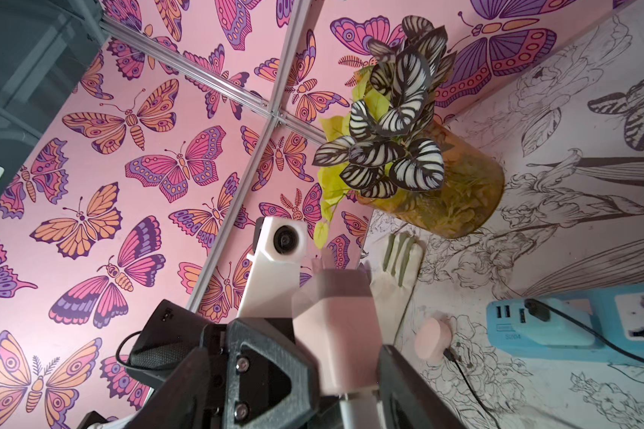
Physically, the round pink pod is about 6.0 cm in length.
